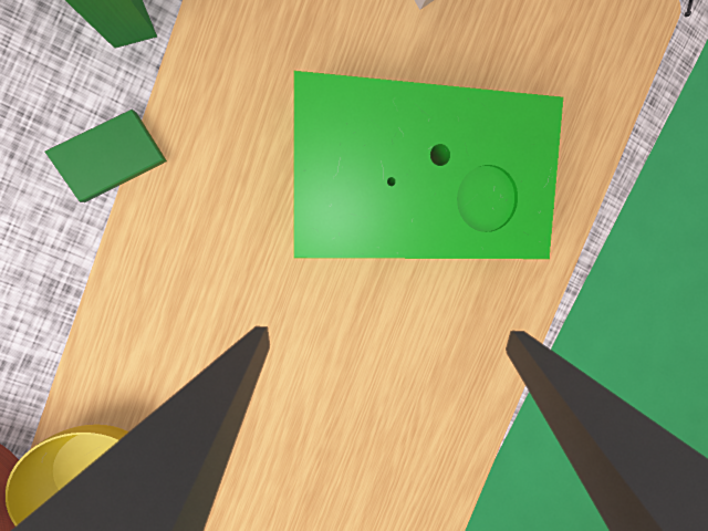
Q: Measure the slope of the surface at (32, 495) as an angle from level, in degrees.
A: ~61°.
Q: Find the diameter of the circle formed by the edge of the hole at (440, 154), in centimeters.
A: ~1.6 cm.
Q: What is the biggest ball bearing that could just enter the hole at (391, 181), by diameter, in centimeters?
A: ~0.6 cm.
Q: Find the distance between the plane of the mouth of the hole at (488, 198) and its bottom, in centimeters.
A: ~0.4 cm.
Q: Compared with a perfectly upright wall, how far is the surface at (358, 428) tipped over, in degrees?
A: ~90°.
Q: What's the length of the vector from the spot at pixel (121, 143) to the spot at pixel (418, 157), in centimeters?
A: ~21.5 cm.
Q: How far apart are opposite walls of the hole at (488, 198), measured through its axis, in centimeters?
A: ~5.0 cm.
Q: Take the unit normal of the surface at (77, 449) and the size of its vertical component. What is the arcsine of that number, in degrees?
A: ~90°.
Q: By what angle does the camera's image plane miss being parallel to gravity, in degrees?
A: ~79°.
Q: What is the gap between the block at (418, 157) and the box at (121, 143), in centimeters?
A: ~9.6 cm.
